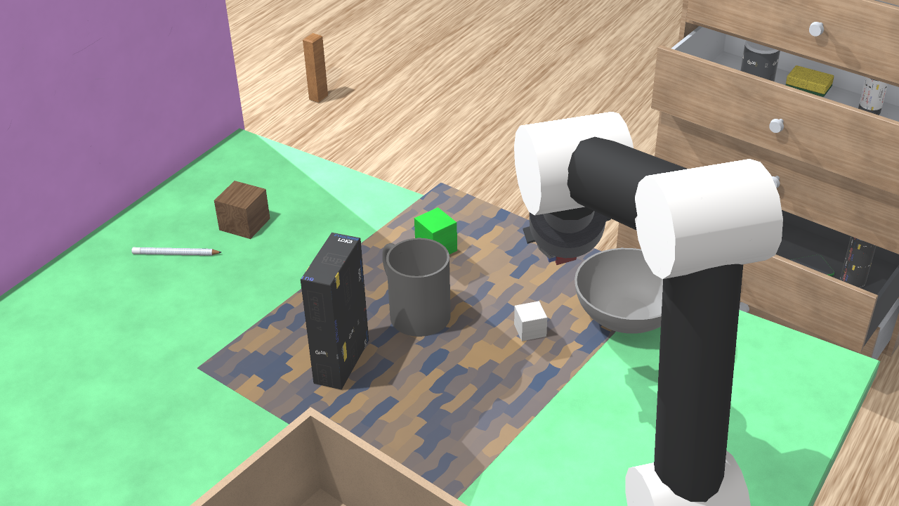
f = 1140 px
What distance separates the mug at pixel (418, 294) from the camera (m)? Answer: 1.42 m
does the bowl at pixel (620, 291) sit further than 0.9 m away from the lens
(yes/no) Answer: Yes
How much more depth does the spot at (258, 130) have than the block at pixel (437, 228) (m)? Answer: 1.72 m
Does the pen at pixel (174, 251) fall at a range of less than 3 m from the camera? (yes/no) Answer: Yes
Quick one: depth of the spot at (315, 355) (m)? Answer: 1.37 m
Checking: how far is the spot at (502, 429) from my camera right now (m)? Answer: 1.34 m
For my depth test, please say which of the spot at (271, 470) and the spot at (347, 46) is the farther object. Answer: The spot at (347, 46)
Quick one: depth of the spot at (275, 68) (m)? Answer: 3.56 m
